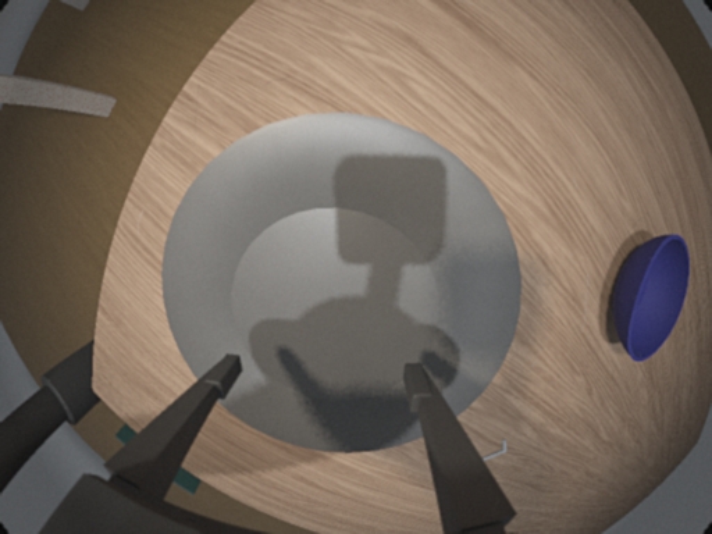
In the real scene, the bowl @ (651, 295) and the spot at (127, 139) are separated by 1695 millimeters, point to point.
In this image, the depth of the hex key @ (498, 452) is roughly 168 millimeters.
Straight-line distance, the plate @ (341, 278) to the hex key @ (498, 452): 199 millimeters.
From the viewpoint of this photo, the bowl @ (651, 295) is 122 millimeters away.
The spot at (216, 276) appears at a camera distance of 130 millimeters.
